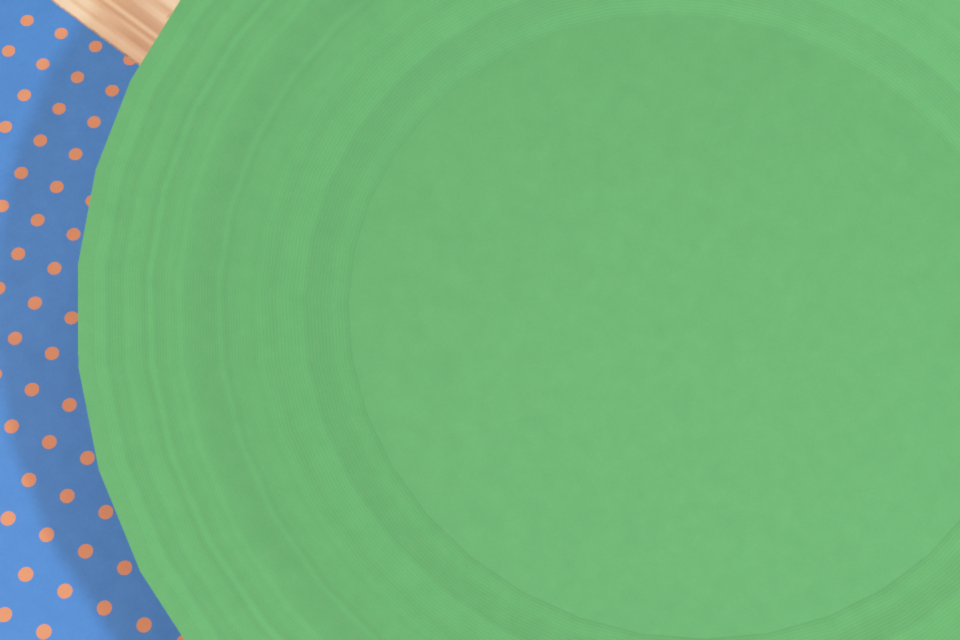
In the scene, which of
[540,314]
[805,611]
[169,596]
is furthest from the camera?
[540,314]

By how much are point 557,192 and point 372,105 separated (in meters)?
0.04

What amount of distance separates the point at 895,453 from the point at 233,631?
13.0 cm

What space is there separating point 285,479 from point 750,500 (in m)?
0.09

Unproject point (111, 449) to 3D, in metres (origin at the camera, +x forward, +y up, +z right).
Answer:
(0.293, -0.023, -0.066)

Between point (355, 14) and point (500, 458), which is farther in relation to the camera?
point (355, 14)

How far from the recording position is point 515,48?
0.35 meters

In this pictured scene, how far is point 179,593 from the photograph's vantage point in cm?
28.4

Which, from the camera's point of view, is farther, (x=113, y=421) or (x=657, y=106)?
(x=657, y=106)

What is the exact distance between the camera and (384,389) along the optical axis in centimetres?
31.9

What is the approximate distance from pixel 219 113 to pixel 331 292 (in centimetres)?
4.2

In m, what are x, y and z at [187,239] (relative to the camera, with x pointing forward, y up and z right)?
(0.317, 0.016, -0.057)

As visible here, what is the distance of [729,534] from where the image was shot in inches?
12.16

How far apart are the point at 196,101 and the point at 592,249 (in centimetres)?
8.5

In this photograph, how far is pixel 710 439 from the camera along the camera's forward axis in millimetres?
316

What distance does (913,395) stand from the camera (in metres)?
0.32

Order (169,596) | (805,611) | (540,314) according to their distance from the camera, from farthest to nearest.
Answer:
(540,314) > (805,611) > (169,596)

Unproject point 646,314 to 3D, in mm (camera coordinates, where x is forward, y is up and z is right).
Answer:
(326, 1, 33)

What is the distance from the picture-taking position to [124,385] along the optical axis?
0.30m

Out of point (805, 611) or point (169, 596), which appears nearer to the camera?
point (169, 596)

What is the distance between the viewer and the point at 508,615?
300 millimetres

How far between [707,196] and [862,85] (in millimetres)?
43

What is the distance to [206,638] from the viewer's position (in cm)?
28.1
